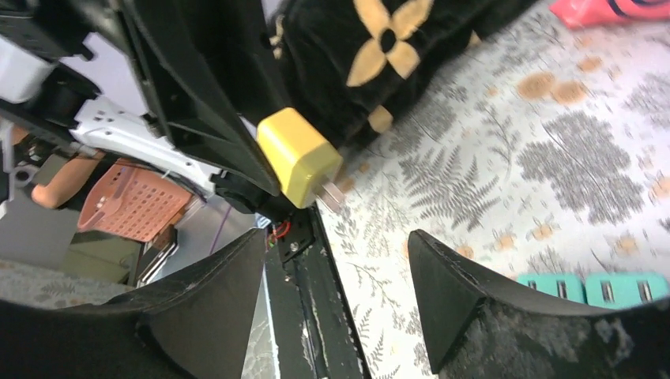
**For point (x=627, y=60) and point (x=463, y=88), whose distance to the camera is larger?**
Point (x=463, y=88).

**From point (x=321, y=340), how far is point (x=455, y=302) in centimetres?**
38.0 cm.

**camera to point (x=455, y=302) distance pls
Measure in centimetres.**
9.0 cm.

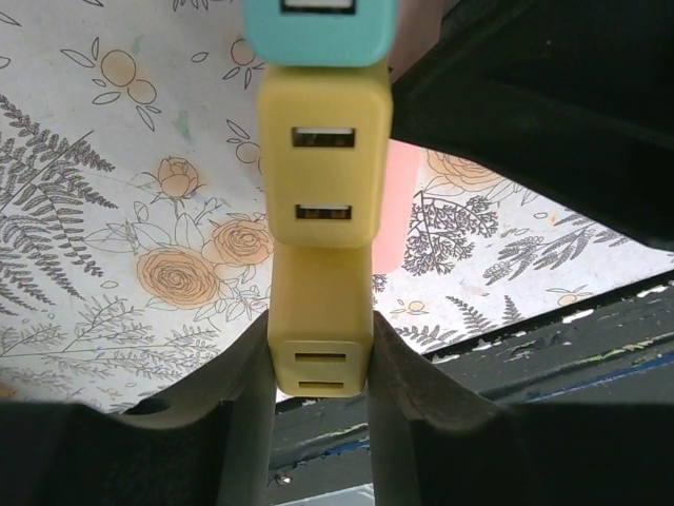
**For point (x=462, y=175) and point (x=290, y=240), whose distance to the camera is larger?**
Point (x=462, y=175).

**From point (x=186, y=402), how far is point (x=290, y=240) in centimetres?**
4.4 cm.

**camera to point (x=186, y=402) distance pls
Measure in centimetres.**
7.2 cm.

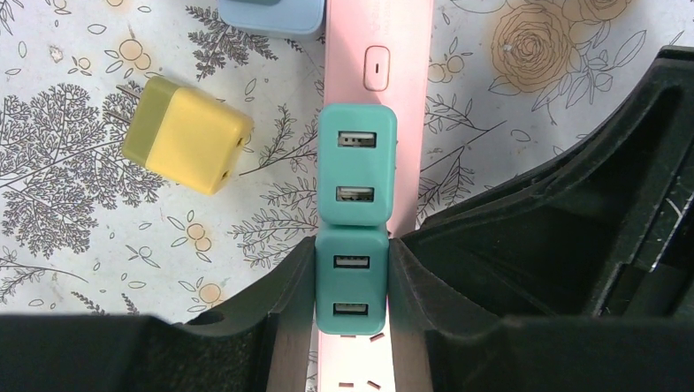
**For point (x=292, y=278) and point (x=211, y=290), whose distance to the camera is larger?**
Point (x=211, y=290).

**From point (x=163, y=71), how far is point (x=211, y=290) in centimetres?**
11.9 cm.

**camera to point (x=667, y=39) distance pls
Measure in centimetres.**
18.0 cm.

